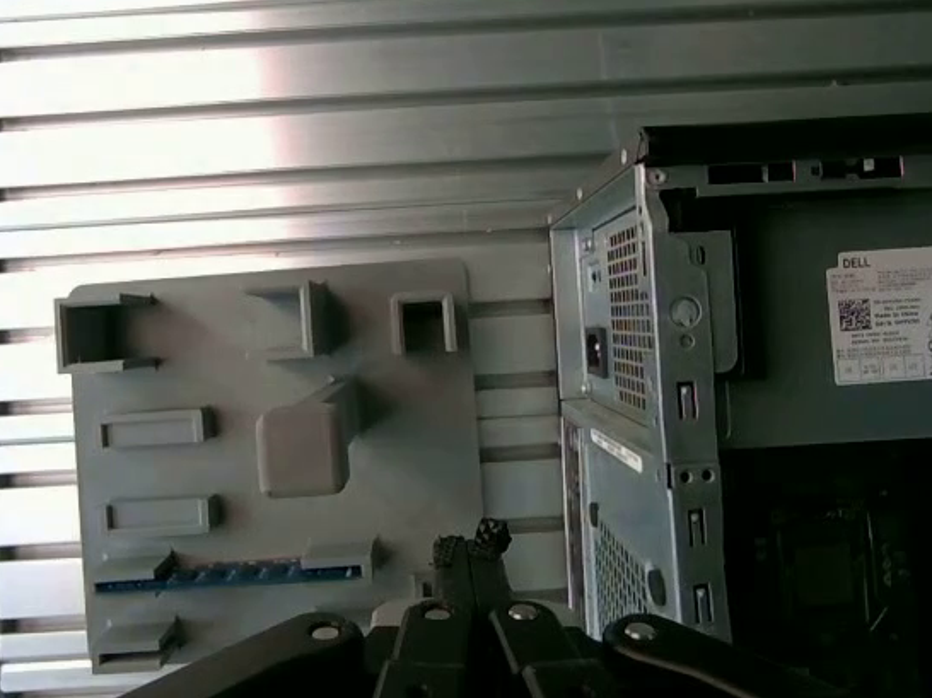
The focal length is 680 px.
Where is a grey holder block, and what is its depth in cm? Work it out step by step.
Location: (302, 437)
Edge pixels: (306, 398), (311, 495)
Apparent size = sqrt((311 - 306)^2 + (495 - 398)^2) = 97 px
Actual size: about 3.2 cm
Distance = focal length * actual size / apparent size = 680 * 3.2 / 97 = 22.4 cm
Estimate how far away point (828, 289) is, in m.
0.21
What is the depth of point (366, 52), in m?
0.38
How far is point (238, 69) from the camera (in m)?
0.38
